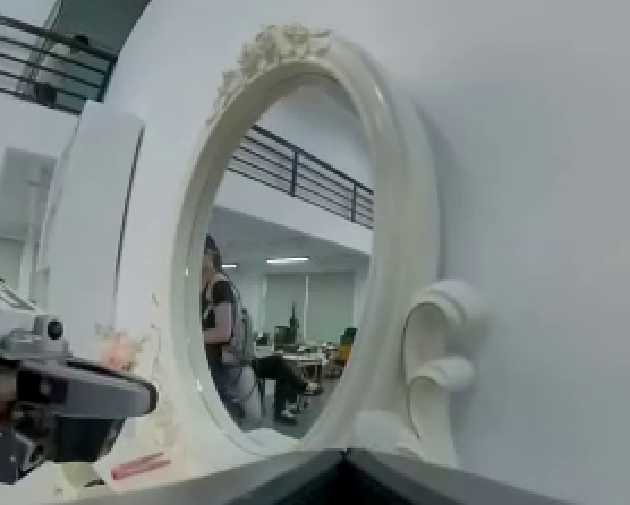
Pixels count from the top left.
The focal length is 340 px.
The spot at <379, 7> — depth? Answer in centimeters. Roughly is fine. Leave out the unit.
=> 43
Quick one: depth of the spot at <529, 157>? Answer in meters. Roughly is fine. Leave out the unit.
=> 0.26
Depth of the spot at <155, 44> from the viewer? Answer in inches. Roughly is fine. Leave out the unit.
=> 65
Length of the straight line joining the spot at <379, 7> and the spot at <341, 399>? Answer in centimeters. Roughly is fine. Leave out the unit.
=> 51
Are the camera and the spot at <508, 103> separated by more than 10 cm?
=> yes
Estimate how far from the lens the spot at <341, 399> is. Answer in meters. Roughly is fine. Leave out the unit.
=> 0.31
